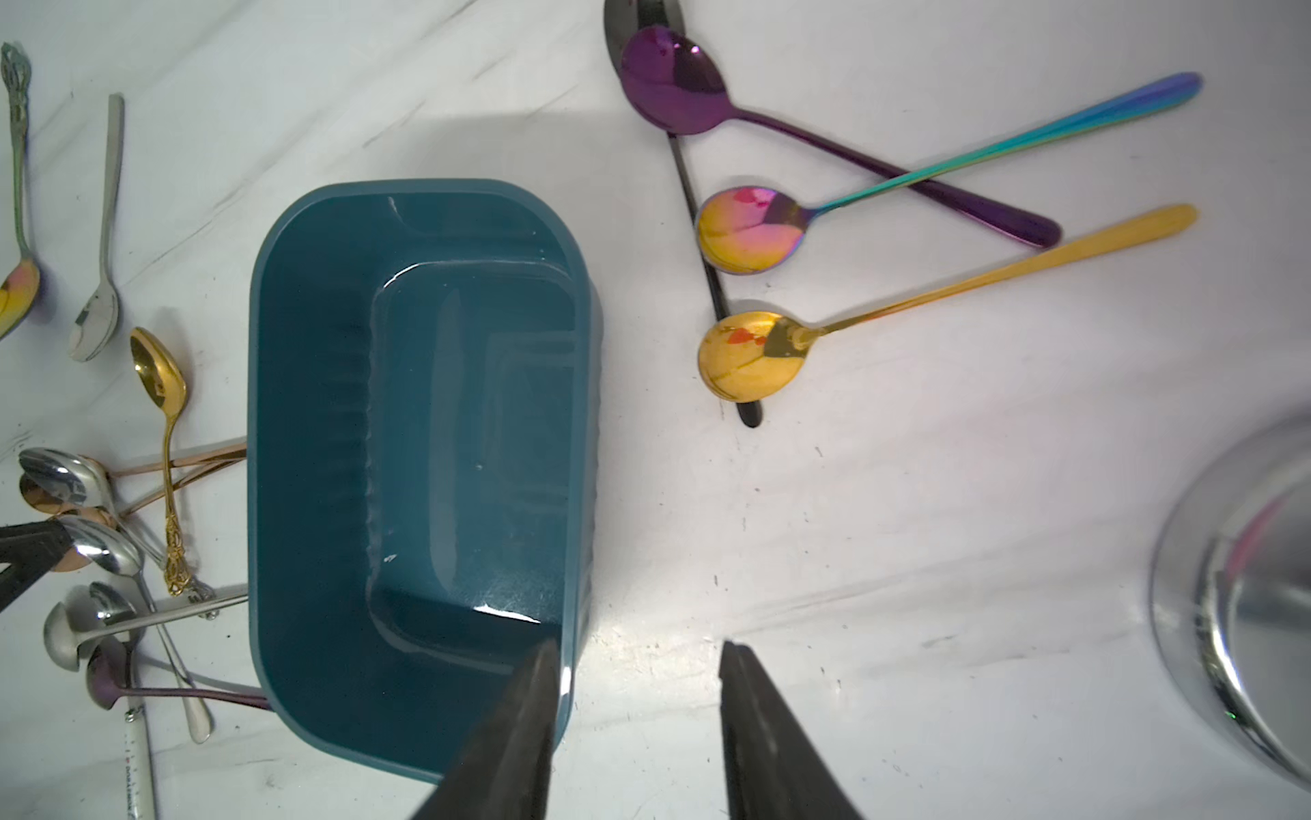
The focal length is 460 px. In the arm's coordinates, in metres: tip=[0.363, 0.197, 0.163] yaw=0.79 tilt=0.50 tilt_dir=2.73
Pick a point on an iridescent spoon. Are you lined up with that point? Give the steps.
Iridescent spoon: pixel (752, 226)
Going straight down, the gripper lands at: (694, 514)
Error right in the picture ≈ 0.027 m
Error up in the picture ≈ 0.130 m
Picture right, in the arm's axes = (cos(yaw), sin(yaw)) = (cos(0.79), sin(0.79)) = (0.704, 0.710)
Picture up, in the arm's axes = (-sin(yaw), cos(yaw)) = (-0.710, 0.704)
Move = error right × picture right + error up × picture up = 0.027 × (0.704, 0.710) + 0.130 × (-0.710, 0.704) = (-0.073, 0.111) m
New position = tip + move = (0.363, 0.197) + (-0.073, 0.111) = (0.290, 0.308) m
Distance to move = √((-0.073)² + 0.111²) = 0.133 m
Lined up (within 0.02 m)? 0.133 ≥ 0.02, so no
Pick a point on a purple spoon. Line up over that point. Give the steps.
Purple spoon: pixel (671, 83)
Going straight down, the gripper lands at: (694, 514)
Error right in the picture ≈ -0.010 m
Error up in the picture ≈ 0.193 m
Picture right, in the arm's axes = (cos(yaw), sin(yaw)) = (cos(0.79), sin(0.79)) = (0.704, 0.710)
Picture up, in the arm's axes = (-sin(yaw), cos(yaw)) = (-0.710, 0.704)
Move = error right × picture right + error up × picture up = -0.010 × (0.704, 0.710) + 0.193 × (-0.710, 0.704) = (-0.144, 0.129) m
New position = tip + move = (0.363, 0.197) + (-0.144, 0.129) = (0.219, 0.326) m
Distance to move = √((-0.144)² + 0.129²) = 0.193 m
Lined up already (within 0.02 m)? 0.193 ≥ 0.02, so no
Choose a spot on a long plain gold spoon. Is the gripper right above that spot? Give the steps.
Long plain gold spoon: pixel (752, 355)
Going straight down, the gripper lands at: (694, 514)
Error right in the picture ≈ 0.027 m
Error up in the picture ≈ 0.075 m
Picture right, in the arm's axes = (cos(yaw), sin(yaw)) = (cos(0.79), sin(0.79)) = (0.704, 0.710)
Picture up, in the arm's axes = (-sin(yaw), cos(yaw)) = (-0.710, 0.704)
Move = error right × picture right + error up × picture up = 0.027 × (0.704, 0.710) + 0.075 × (-0.710, 0.704) = (-0.034, 0.072) m
New position = tip + move = (0.363, 0.197) + (-0.034, 0.072) = (0.329, 0.269) m
Distance to move = √((-0.034)² + 0.072²) = 0.080 m
Lined up (within 0.02 m)? 0.080 ≥ 0.02, so no
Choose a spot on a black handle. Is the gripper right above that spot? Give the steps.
Black handle: pixel (685, 170)
Going straight down, the gripper lands at: (694, 514)
Error right in the picture ≈ -0.005 m
Error up in the picture ≈ 0.164 m
Picture right, in the arm's axes = (cos(yaw), sin(yaw)) = (cos(0.79), sin(0.79)) = (0.704, 0.710)
Picture up, in the arm's axes = (-sin(yaw), cos(yaw)) = (-0.710, 0.704)
Move = error right × picture right + error up × picture up = -0.005 × (0.704, 0.710) + 0.164 × (-0.710, 0.704) = (-0.120, 0.112) m
New position = tip + move = (0.363, 0.197) + (-0.120, 0.112) = (0.243, 0.309) m
Distance to move = √((-0.120)² + 0.112²) = 0.164 m
Lined up (within 0.02 m)? 0.164 ≥ 0.02, so no
